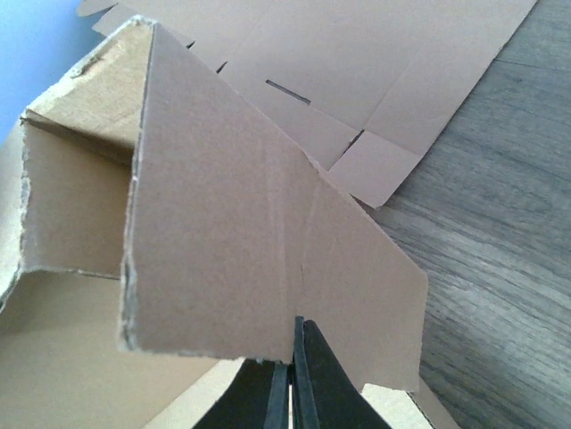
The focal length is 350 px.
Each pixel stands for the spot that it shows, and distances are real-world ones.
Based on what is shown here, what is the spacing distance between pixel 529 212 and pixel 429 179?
7.2 cm

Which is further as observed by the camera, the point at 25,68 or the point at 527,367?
the point at 25,68

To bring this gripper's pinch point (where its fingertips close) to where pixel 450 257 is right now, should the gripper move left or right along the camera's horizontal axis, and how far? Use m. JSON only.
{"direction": "right", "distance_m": 0.122}

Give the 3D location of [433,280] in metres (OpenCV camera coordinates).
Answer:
(0.111, 0.049, 0.258)

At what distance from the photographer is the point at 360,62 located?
0.328m

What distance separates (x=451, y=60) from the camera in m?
0.297

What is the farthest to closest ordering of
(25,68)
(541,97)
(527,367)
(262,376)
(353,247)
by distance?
1. (25,68)
2. (541,97)
3. (527,367)
4. (353,247)
5. (262,376)

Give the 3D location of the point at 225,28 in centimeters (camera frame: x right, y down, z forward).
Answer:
(-6.8, -21.6, 40.2)

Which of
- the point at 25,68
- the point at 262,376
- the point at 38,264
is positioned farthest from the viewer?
the point at 25,68

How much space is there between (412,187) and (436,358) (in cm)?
13.0

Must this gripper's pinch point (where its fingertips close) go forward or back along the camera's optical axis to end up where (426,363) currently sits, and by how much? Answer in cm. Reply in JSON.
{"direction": "forward", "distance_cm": 15.0}

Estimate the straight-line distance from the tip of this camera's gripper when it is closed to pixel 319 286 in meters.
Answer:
0.017

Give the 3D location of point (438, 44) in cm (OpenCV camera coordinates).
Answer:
(13.7, -15.1, 30.5)

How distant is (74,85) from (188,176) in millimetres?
51

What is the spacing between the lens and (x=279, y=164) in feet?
0.305

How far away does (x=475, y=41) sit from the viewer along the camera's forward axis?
0.294 metres

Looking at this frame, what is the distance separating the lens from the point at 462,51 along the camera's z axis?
29.5cm

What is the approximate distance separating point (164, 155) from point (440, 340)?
0.247 m

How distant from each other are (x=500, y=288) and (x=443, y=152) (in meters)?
0.111

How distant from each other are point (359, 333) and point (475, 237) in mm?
179

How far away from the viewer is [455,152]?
277 millimetres

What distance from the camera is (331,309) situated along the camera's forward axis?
0.105m

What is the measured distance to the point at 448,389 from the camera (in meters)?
0.236

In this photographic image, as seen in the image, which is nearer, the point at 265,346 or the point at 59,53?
the point at 265,346

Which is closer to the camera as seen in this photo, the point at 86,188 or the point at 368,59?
the point at 86,188

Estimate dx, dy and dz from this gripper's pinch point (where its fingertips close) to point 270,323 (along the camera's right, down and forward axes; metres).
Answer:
(-0.004, -0.010, -0.018)

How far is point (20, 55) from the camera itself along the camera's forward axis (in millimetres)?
483
